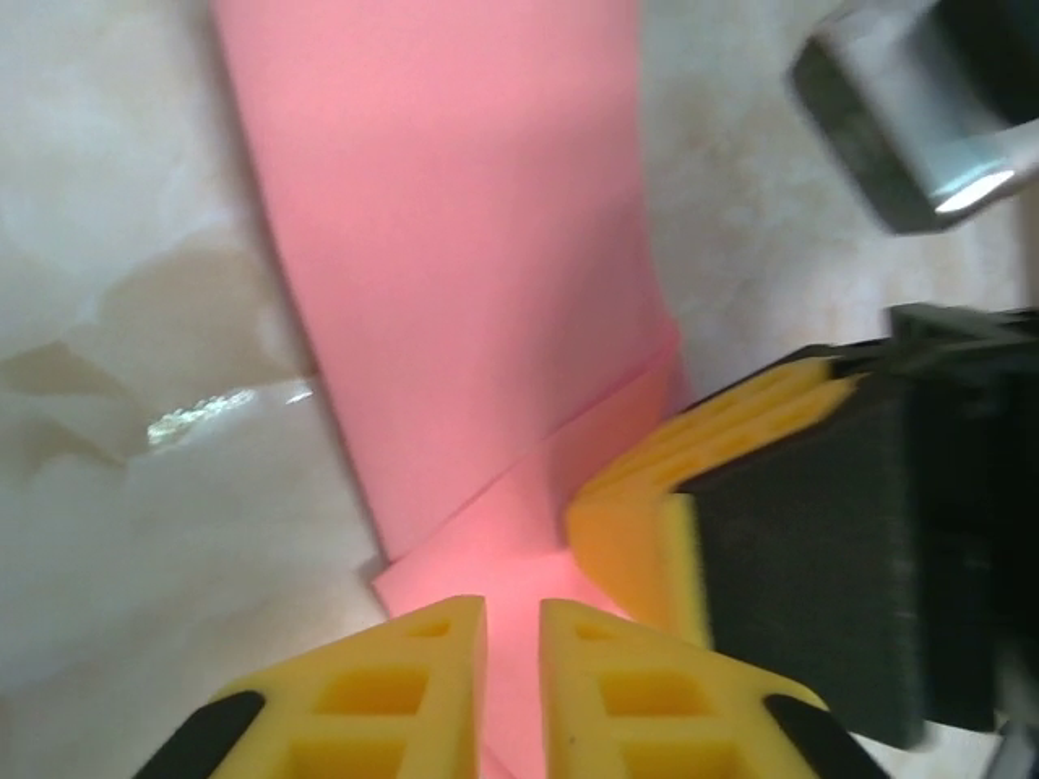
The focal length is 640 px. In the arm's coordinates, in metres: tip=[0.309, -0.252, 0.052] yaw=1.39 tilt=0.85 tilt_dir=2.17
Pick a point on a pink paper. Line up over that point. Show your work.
Pink paper: pixel (445, 146)
Spot straight below the gripper: (398, 589)
Offset right in the image ≈ 0.006 m
Offset up in the image ≈ 0.089 m
Image right, in the arm's axes = (cos(yaw), sin(yaw)) = (cos(1.39), sin(1.39)) = (0.180, 0.984)
Image up, in the arm's axes = (-sin(yaw), cos(yaw)) = (-0.984, 0.180)
Move = offset right × image right + offset up × image up = 0.006 × (0.180, 0.984) + 0.089 × (-0.984, 0.180) = (-0.086, 0.022) m
New position = tip + move = (0.309, -0.252) + (-0.086, 0.022) = (0.223, -0.230) m
Distance to move = √((-0.086)² + 0.022²) = 0.089 m
Lined up before moving (within 0.02 m)? 0.089 ≥ 0.02, so no
